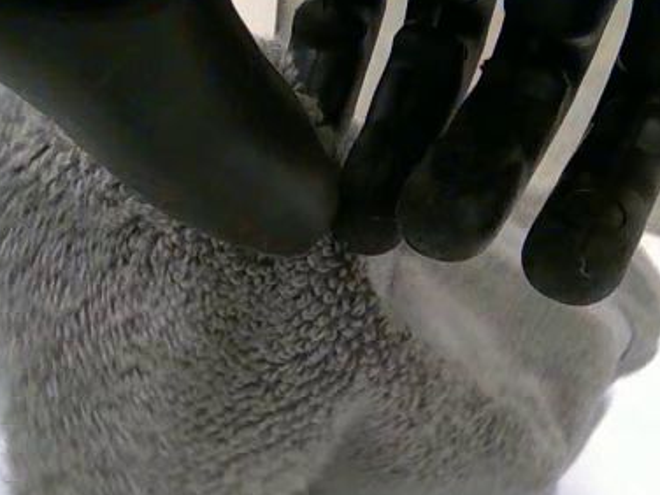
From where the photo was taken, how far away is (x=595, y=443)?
0.364 m

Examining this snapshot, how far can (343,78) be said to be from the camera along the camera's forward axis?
15.0cm

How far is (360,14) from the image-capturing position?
5.97 inches

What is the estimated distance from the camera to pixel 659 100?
0.377 feet

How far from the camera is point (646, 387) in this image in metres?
0.413

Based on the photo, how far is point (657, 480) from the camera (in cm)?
34.2

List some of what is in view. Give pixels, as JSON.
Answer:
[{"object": "towel", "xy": [192, 385]}]

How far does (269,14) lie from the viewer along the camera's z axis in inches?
35.20

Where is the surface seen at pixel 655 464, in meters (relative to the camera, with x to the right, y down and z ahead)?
(0.174, 0.115, 0.352)

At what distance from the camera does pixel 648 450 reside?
36.2cm
